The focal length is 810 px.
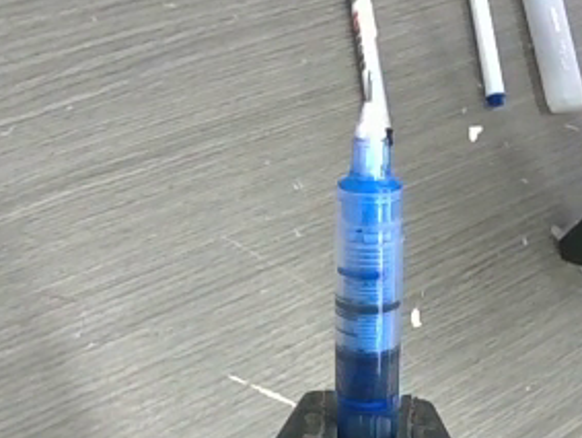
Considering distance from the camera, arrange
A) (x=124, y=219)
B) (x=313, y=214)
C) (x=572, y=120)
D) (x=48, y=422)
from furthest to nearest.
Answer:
(x=572, y=120) > (x=313, y=214) > (x=124, y=219) > (x=48, y=422)

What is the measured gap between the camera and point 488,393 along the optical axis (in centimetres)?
39.2

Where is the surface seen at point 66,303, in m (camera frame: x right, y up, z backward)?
(-0.091, -0.035, -0.339)

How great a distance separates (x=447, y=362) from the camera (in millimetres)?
388

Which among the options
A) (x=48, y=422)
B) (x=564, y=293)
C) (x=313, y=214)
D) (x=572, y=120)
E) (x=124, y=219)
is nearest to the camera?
(x=48, y=422)

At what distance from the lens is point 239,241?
1.209 ft

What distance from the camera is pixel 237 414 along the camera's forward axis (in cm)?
34.9

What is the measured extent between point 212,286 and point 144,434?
0.229ft

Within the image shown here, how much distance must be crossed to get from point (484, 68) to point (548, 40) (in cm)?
4.3

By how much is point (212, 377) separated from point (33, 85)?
5.64 inches

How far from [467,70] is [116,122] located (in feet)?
0.610

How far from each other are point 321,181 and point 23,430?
171 mm

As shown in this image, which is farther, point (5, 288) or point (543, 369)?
point (543, 369)

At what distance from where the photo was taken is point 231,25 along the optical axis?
0.394 meters

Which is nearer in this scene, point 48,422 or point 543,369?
point 48,422

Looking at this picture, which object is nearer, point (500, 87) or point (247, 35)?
point (247, 35)

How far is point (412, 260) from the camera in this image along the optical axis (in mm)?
396

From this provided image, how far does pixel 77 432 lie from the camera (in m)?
0.327

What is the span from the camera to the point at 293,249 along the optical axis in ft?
1.235

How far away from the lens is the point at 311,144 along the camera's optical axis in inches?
15.46

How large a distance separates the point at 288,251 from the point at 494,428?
0.136 m

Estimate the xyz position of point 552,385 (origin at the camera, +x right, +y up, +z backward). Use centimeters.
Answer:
(13.6, -8.7, -40.5)

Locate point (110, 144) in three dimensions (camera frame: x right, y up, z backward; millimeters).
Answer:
(-77, 31, -361)
